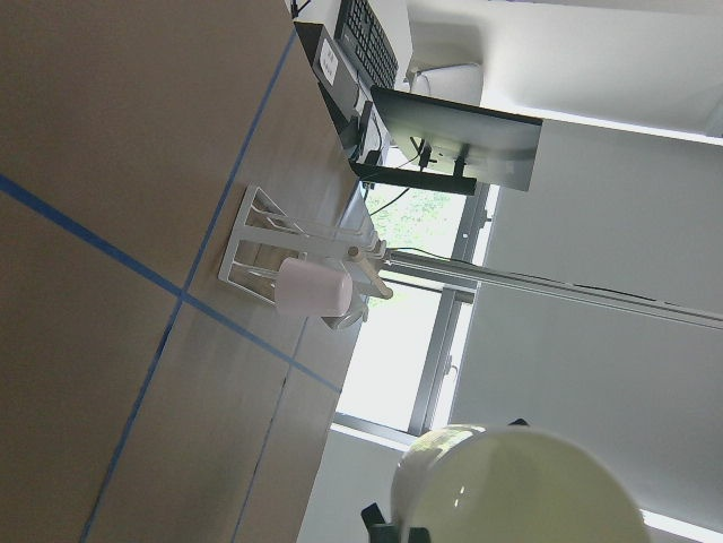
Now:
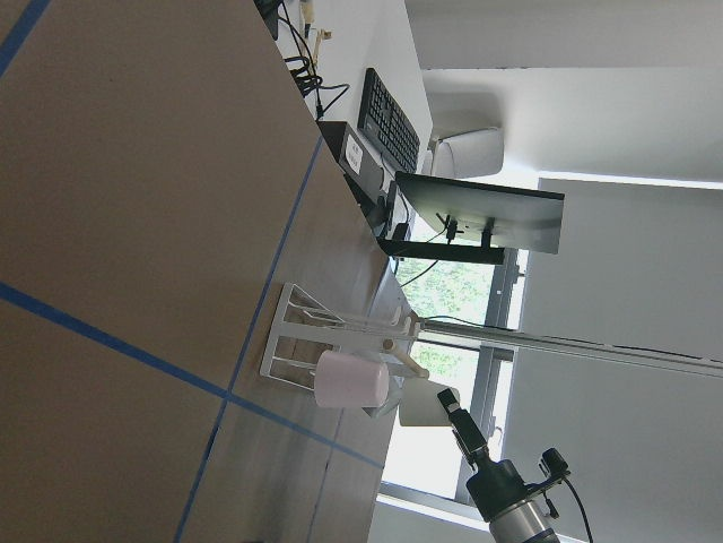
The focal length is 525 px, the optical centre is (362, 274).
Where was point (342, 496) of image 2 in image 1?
[299, 414]
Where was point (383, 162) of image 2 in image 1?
[358, 79]
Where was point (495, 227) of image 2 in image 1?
[469, 156]
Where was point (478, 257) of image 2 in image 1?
[449, 185]
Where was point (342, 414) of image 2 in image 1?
[303, 333]
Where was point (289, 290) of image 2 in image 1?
[253, 193]
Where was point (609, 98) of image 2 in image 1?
[593, 41]
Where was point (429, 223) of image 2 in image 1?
[403, 150]
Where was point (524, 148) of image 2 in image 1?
[504, 86]
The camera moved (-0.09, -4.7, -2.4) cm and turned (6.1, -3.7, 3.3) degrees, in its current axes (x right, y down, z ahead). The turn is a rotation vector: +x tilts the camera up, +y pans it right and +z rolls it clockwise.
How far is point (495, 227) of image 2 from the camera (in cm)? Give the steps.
Match in image 1: (469, 156)
Lens distortion: small
With the camera's turn undone = (469, 156) rotated by (-6.1, 3.7, -3.3) degrees = (497, 205)
Shift in y = 205 - 227 = -22 px
Pixels from centre = 205 - 274 = -69 px
Depth = (focal length · move down - pixels from centre · move ahead) / shift = (525 · (-4.7) - (-69) · (-2.4)) / (-22) = (-2467.5 - 165.6) / (-22) = -2633.1 / (-22) = 119.7 cm
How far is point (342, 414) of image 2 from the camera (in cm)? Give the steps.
Match in image 1: (303, 333)
Lens distortion: small
With the camera's turn undone = (303, 333) rotated by (-6.1, 3.7, -3.3) degrees = (342, 392)
Shift in y = 392 - 414 = -22 px
Pixels from centre = 392 - 274 = 118 px
Depth = (focal length · move down - pixels from centre · move ahead) / shift = (525 · (-4.7) - 118 · (-2.4)) / (-22) = (-2467.5 - (-283.2)) / (-22) = -2184.3 / (-22) = 99.3 cm
